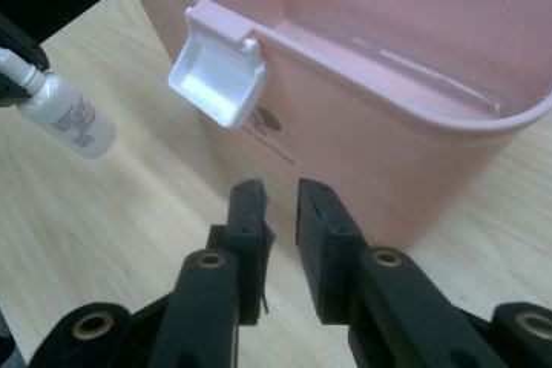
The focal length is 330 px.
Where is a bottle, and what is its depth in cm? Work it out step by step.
Pixel: (57, 108)
Endpoints: (27, 115), (56, 74)
Apparent size = sqrt((56 - 27)^2 + (115 - 74)^2) = 50 px
Actual size: about 2.8 cm
Distance from the camera = focal length * actual size / apparent size = 330 * 2.8 / 50 = 18.5 cm
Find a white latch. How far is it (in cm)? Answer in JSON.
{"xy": [220, 72], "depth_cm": 14.6}
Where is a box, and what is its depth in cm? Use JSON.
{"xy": [348, 82], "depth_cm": 10.5}
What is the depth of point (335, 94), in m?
0.12
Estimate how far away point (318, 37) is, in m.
0.30
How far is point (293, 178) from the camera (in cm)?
22.8
